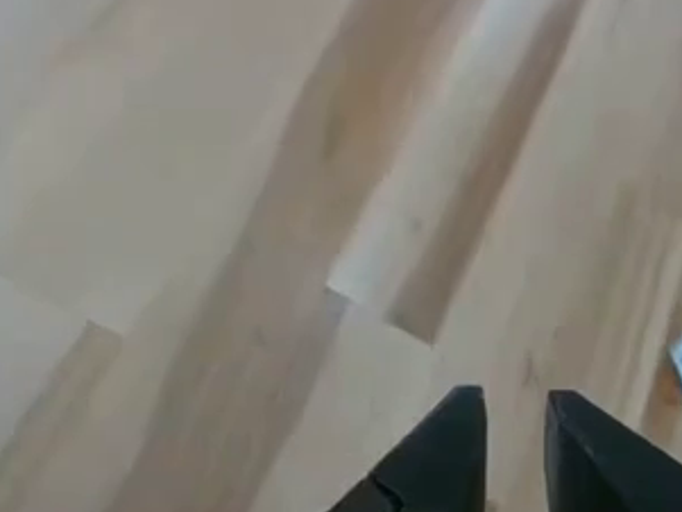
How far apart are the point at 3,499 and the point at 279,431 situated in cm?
7.6

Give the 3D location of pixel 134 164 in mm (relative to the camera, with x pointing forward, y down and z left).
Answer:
(256, -30, 66)

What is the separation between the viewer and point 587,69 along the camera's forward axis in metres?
0.329

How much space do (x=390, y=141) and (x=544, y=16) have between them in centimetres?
11.0

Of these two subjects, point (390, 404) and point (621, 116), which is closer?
point (390, 404)

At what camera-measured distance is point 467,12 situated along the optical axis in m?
0.321

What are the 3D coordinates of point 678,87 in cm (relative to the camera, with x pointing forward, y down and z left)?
(34.2, -8.3, -16.4)

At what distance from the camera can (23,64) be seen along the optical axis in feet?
0.852

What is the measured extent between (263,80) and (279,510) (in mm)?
153

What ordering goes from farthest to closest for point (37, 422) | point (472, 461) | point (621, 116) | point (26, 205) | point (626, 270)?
point (621, 116)
point (626, 270)
point (26, 205)
point (37, 422)
point (472, 461)

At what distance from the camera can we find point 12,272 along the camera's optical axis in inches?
9.18

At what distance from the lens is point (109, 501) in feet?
0.705

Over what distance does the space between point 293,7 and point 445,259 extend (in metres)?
0.115

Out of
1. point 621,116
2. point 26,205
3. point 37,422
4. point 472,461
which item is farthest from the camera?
point 621,116

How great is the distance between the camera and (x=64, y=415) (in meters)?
0.221

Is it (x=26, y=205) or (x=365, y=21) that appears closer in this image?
(x=26, y=205)

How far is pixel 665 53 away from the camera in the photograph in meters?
0.348

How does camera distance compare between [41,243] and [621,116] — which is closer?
[41,243]

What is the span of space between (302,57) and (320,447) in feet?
0.482

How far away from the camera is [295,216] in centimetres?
26.4

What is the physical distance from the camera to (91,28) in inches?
10.68

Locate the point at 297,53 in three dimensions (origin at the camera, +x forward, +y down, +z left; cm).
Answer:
(28.9, -7.6, 1.5)

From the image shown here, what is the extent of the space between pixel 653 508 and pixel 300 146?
8.82 inches
